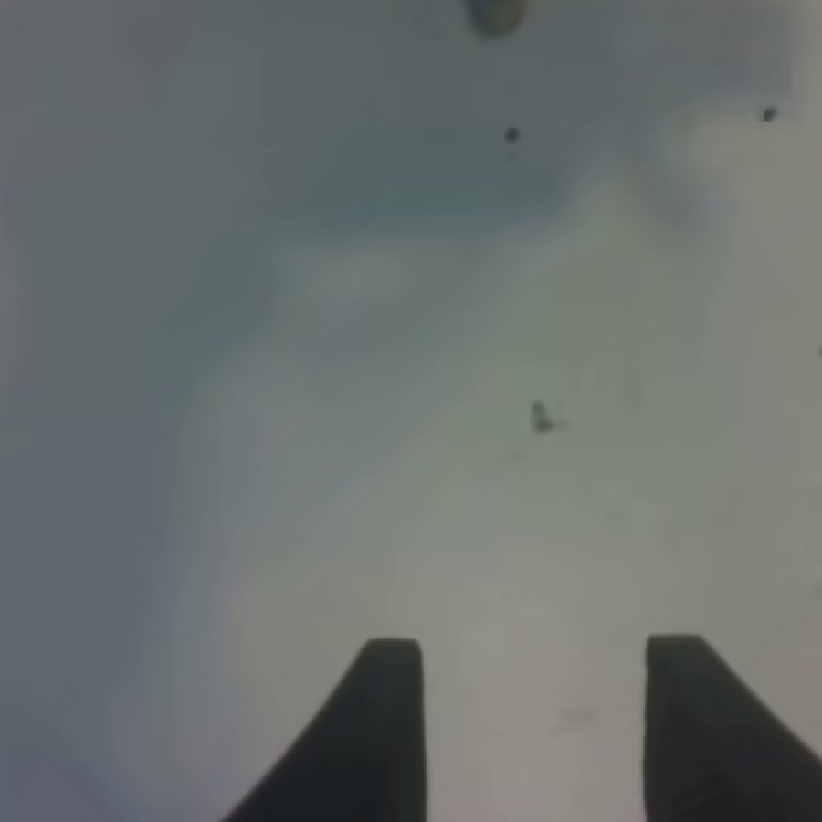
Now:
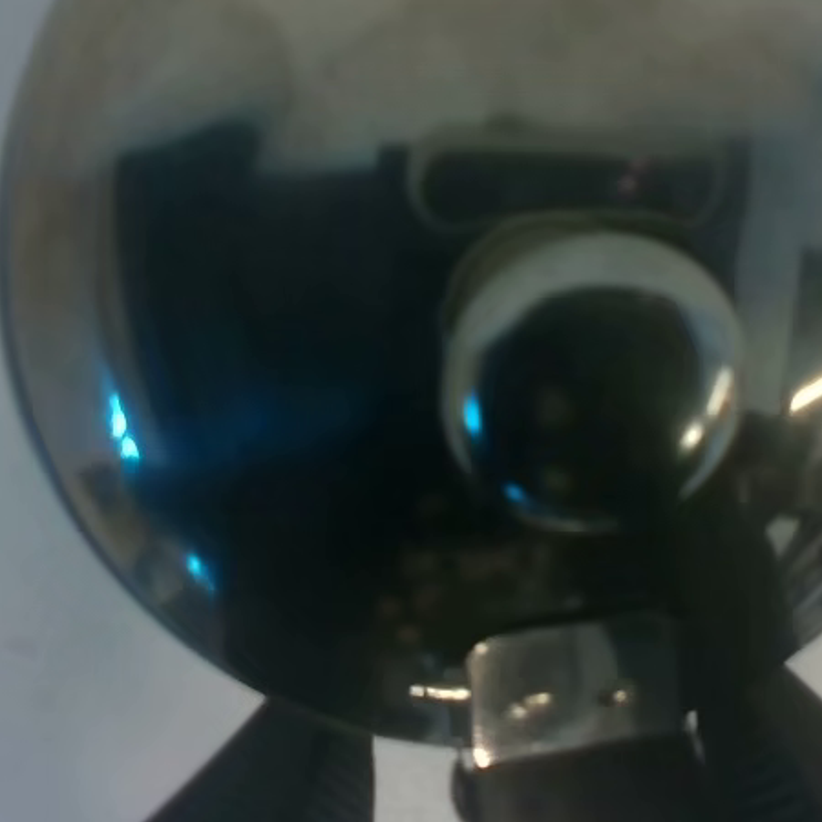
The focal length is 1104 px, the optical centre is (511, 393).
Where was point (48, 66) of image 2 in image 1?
out of view
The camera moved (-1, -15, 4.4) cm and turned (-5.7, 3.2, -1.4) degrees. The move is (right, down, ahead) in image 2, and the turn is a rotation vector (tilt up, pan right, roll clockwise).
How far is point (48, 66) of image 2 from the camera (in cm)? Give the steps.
Match in image 1: out of view, so can't triangulate
Depth ≈ 15.6 cm
